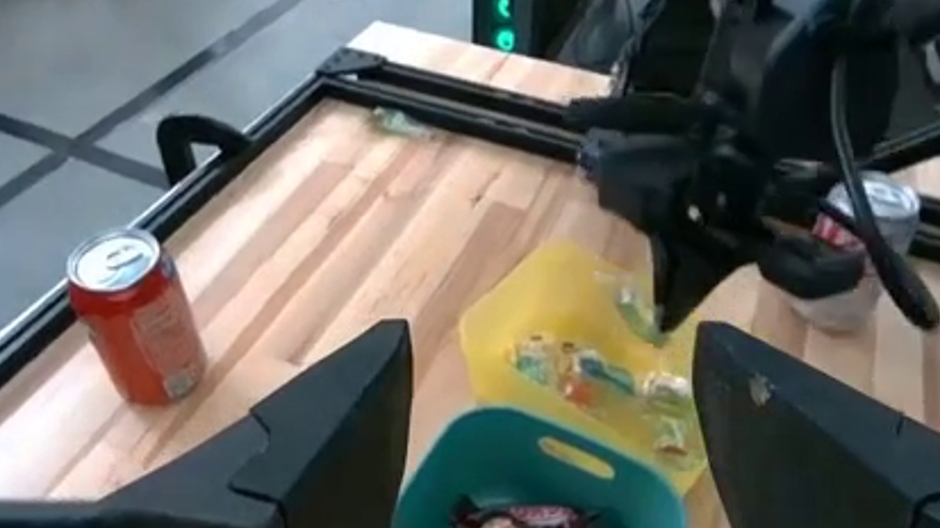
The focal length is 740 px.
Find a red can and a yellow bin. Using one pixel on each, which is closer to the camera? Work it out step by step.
Red can: pixel (128, 294), depth ≈ 45.2 cm
Yellow bin: pixel (563, 301), depth ≈ 58.3 cm
Compare the depths: 45.2 < 58.3
Closer to the camera: red can
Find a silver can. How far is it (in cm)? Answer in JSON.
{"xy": [850, 312], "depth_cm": 58.2}
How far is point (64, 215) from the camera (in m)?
1.965
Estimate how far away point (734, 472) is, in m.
0.091
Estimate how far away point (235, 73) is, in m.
2.533
